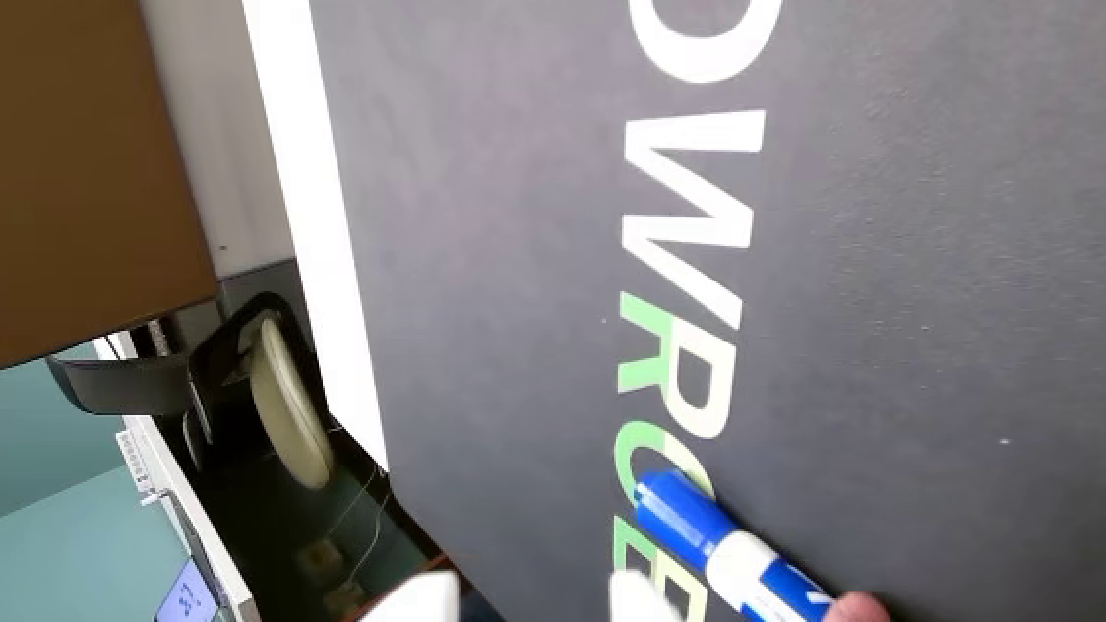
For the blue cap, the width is 18 mm.
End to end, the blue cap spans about 28 mm.
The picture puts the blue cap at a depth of 186 mm.
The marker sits 168 mm from the camera.
